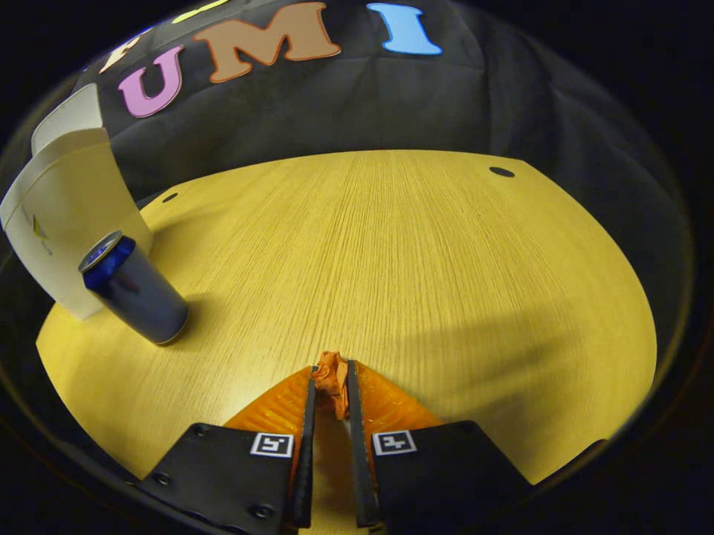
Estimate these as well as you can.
Q: In this image, which is closer: the wooden desk at (415, 260) or the orange crumpled paper at (331, 378)? Tell me briefly.
A: It's the orange crumpled paper.
Q: In this image, which is closer: the point at (195, 368) or the point at (324, 250)? Tell me briefly.
A: It's the point at (195, 368).
Q: In this image, which is closer: the point at (193, 141) or the blue pop can at (135, 288)? Tell me briefly.
A: It's the blue pop can at (135, 288).
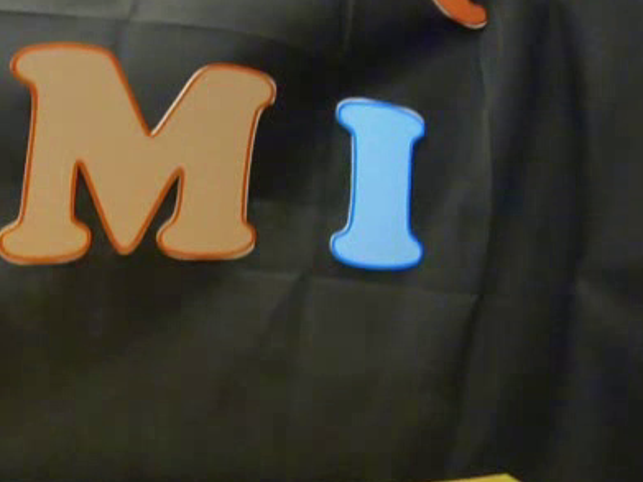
Q: In this image, which is closer: the point at (60, 280) or the point at (395, 120)? Tell me briefly.
A: It's the point at (60, 280).
Q: In this image, which is closer: the point at (428, 342) or the point at (66, 430)? Tell me briefly.
A: It's the point at (66, 430).
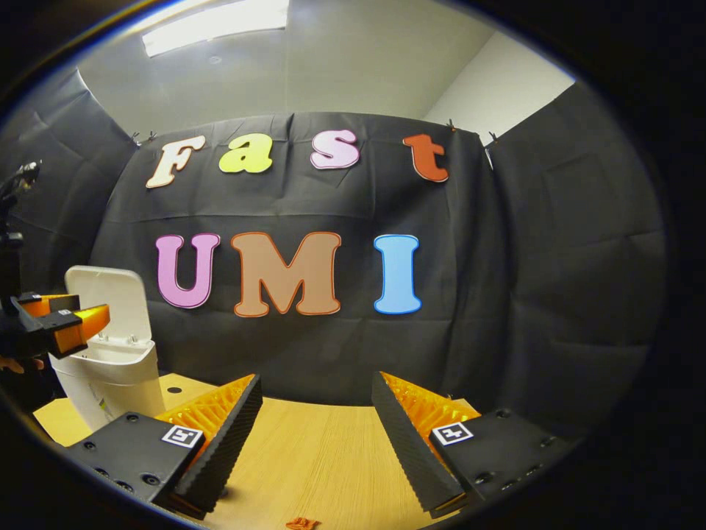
Q: In this image, which is closer: the point at (378, 118) or the point at (277, 281)? Tell me briefly.
A: It's the point at (277, 281).
Q: In this image, which is closer: the point at (345, 429) or the point at (359, 408)? Tell me briefly.
A: It's the point at (345, 429).
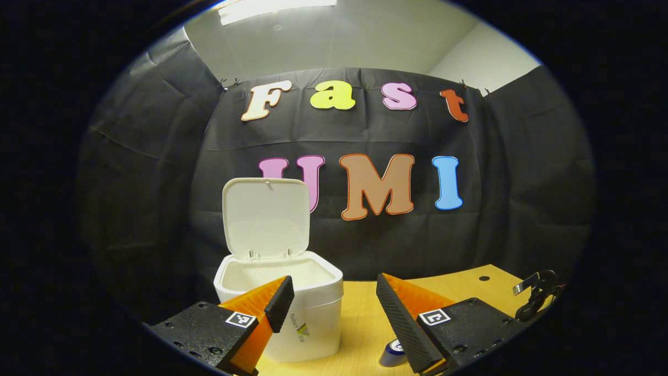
Q: In this image, which is closer: the white garbage bin at (296, 318) or the point at (359, 150)? Tell me briefly.
A: It's the white garbage bin at (296, 318).
